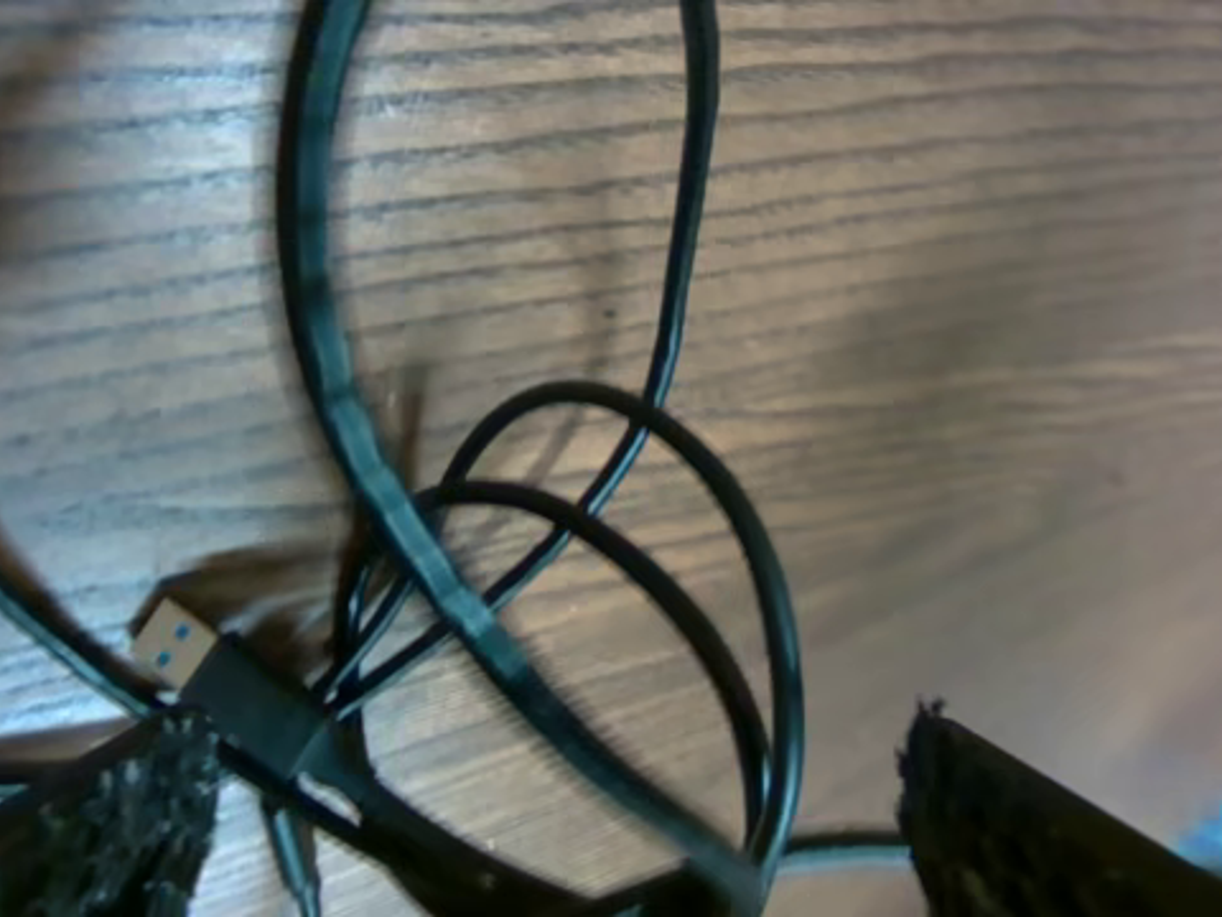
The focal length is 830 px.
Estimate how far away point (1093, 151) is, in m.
0.253
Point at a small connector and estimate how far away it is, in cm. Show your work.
Pixel: (174, 640)
Edges: (144, 624), (200, 664)
Apparent size = √((200 - 144)² + (664 - 624)²) = 69 px
Real size ≈ 1.3 cm
Distance = focal length · real size / apparent size = 830 · 1.3 / 69 = 15.6 cm
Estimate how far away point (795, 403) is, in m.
0.222
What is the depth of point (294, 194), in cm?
13.7
